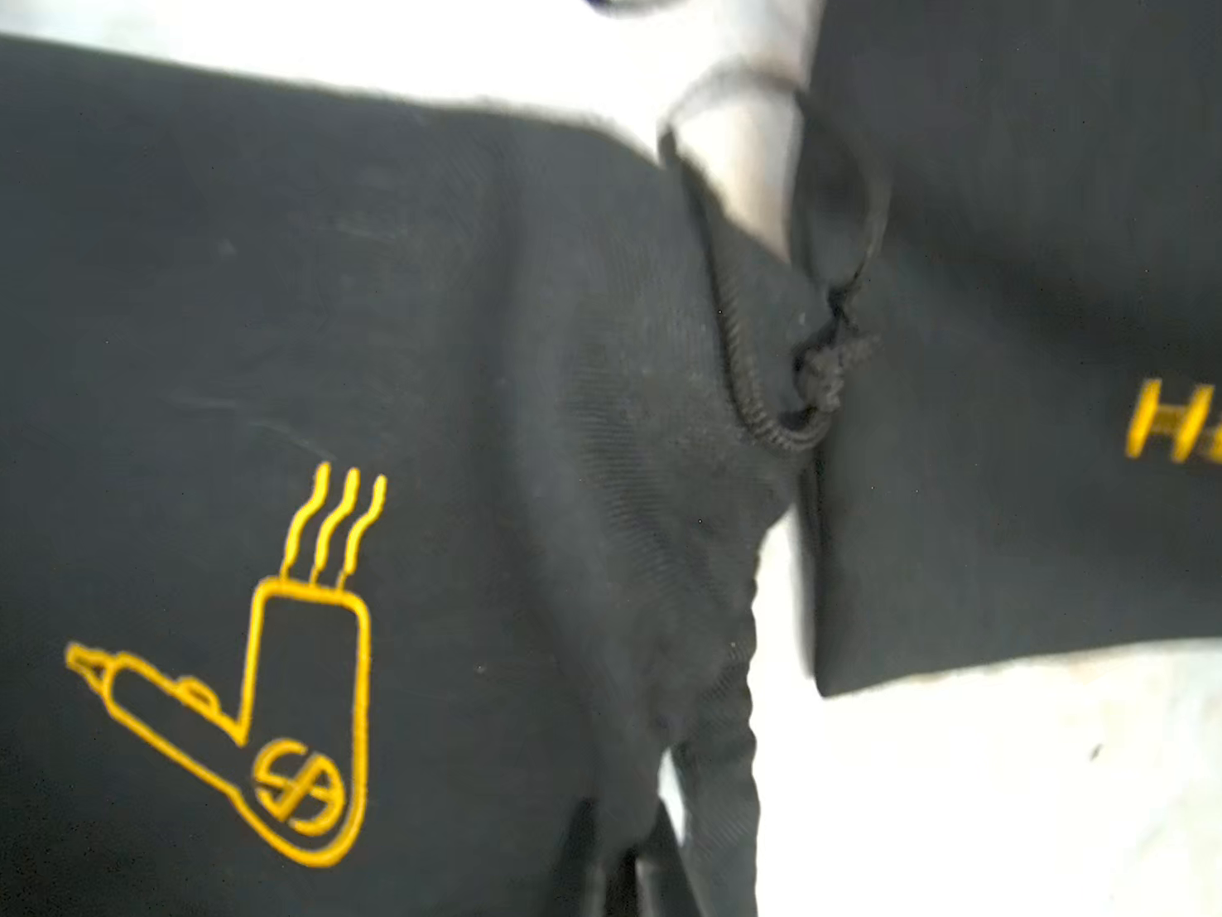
Query: For a 2.8 in opening, is the drawstring at column 795, row 431 narrow enough? Return a boolean.
Result: True
Query: How long is the drawstring at column 795, row 431 at its longest point, in inches? No need to be exact.
Result: 3 in
